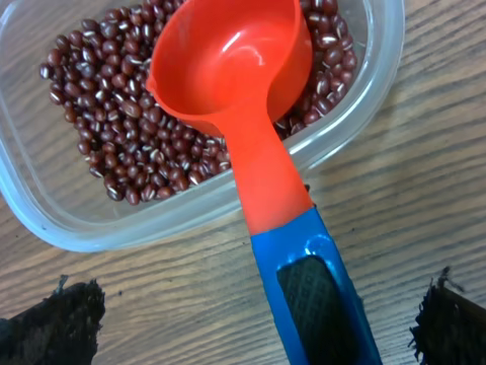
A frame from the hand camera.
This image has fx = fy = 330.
the orange-red plastic scoop located at (x=232, y=64) vert. offset from the tool axis, wrist cam (inches): 2 up
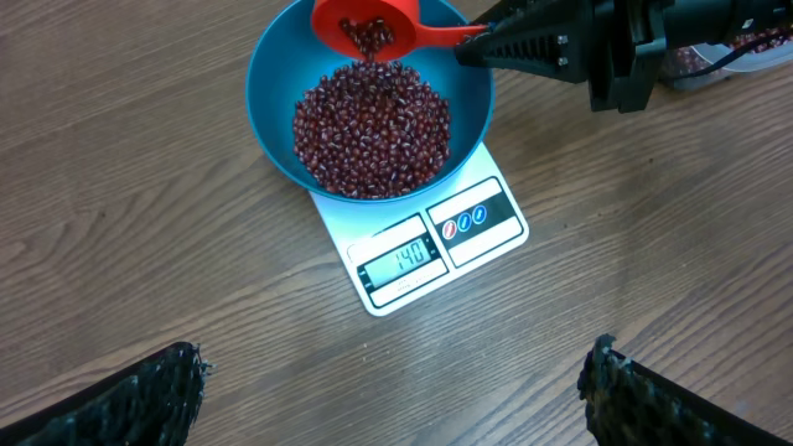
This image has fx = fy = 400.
the scoop located at (x=414, y=36) vert. offset from the tool axis, wrist cam (inches): 3 up
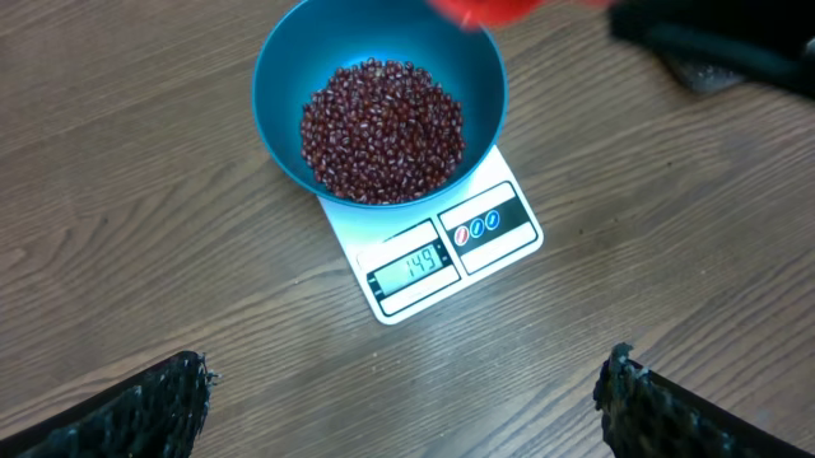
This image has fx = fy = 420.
the blue bowl located at (x=333, y=32) vert. offset from the tool axis, wrist cam (inches): 3 up
